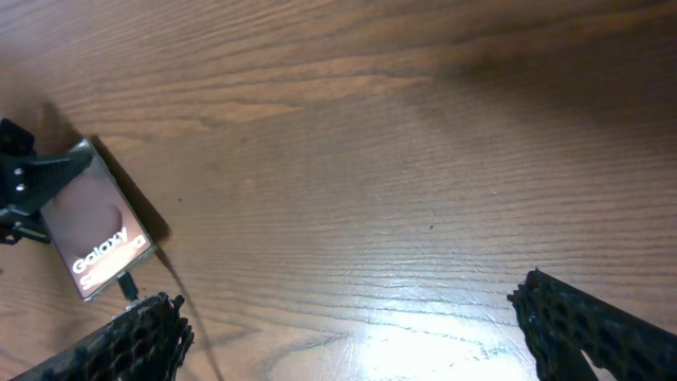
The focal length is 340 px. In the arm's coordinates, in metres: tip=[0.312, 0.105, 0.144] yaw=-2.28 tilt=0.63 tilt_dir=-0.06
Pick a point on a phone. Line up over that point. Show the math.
Phone: pixel (102, 241)
Spot straight below the gripper: (425, 252)
Offset right in the image ~ -0.308 m
Offset up in the image ~ -0.006 m (measured in the arm's xy plane; from this camera angle, the point appears above the landing spot)
Image right, in the arm's axes = (cos(yaw), sin(yaw)) = (cos(-2.28), sin(-2.28)) = (-0.651, -0.759)
Image up, in the arm's axes = (-sin(yaw), cos(yaw)) = (0.759, -0.651)
Move = offset right * image right + offset up * image up = -0.308 * (-0.651, -0.759) + (-0.006) * (0.759, -0.651) = (0.196, 0.238) m
Goal = tip + move = (0.312, 0.105) + (0.196, 0.238) = (0.508, 0.343) m
Length of the move = sqrt(0.196**2 + 0.238**2) = 0.308 m
Already lined up (within 0.02 m)? 0.308 >= 0.02, so no
